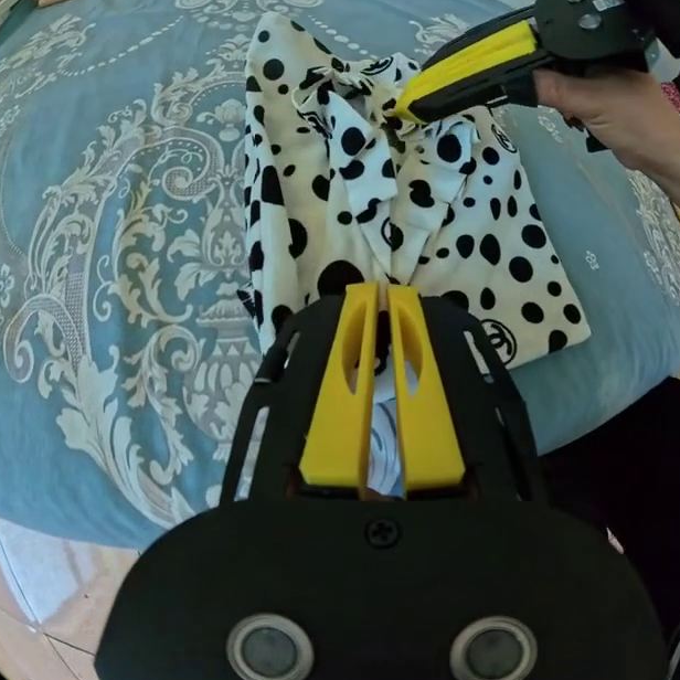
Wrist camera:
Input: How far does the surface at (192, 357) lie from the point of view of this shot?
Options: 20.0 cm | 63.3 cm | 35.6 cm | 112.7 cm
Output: 20.0 cm
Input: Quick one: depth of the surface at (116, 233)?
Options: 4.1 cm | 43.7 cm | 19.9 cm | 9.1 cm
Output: 19.9 cm
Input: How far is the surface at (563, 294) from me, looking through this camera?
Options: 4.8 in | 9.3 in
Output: 9.3 in
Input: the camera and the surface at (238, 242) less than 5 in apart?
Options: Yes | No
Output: No
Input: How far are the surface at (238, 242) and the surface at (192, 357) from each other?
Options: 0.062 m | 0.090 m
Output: 0.090 m
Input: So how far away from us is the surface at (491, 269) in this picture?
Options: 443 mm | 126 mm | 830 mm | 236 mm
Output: 236 mm
